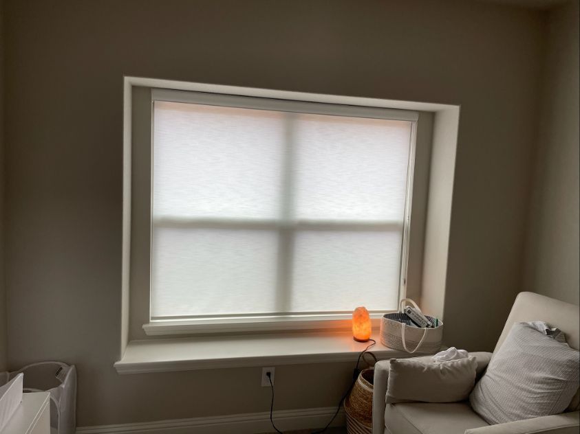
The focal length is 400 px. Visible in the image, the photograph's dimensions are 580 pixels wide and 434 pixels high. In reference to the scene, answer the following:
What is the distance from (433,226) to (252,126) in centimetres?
119

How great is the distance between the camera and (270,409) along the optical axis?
2168mm

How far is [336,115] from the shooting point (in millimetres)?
2232

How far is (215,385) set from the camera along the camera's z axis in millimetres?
2082

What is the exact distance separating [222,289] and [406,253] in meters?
1.11

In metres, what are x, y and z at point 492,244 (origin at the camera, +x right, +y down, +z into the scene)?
(1.09, 0.15, 2.17)

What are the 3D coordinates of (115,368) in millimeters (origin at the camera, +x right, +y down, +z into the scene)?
(-837, 727, 1933)

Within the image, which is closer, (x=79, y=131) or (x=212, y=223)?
(x=79, y=131)

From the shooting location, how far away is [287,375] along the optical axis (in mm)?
2156

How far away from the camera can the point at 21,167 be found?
180 cm

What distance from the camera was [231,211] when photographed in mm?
2223

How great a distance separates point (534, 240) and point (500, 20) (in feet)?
3.93

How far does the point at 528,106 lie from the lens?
1.91 m

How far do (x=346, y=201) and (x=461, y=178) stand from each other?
0.63 meters

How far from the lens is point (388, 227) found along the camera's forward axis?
7.94 feet

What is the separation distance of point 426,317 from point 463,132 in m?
1.02

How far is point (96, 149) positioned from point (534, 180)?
1.88 meters

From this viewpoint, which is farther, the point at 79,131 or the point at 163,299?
the point at 163,299

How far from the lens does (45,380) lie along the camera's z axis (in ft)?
6.19

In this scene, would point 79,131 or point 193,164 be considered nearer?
point 79,131

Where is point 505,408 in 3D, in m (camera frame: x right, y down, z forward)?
(0.82, 0.73, 1.53)
